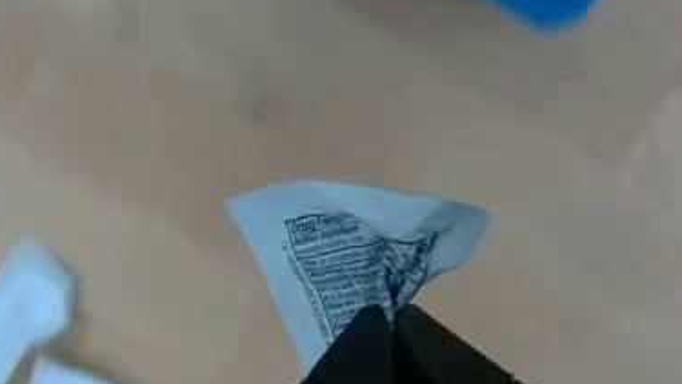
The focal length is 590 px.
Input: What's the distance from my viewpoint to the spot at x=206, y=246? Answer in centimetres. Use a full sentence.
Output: From the lens, the spot at x=206, y=246 is about 20.6 cm away.
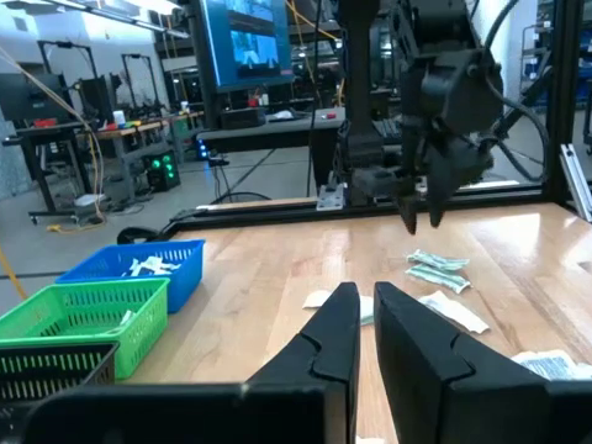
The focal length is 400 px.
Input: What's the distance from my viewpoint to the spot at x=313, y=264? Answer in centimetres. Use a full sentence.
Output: From the lens, the spot at x=313, y=264 is about 58.0 cm away.
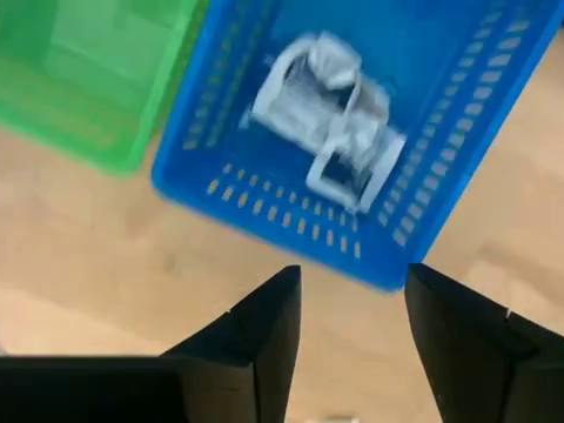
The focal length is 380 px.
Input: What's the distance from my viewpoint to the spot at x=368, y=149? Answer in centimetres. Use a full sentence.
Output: From the lens, the spot at x=368, y=149 is about 19.0 cm away.
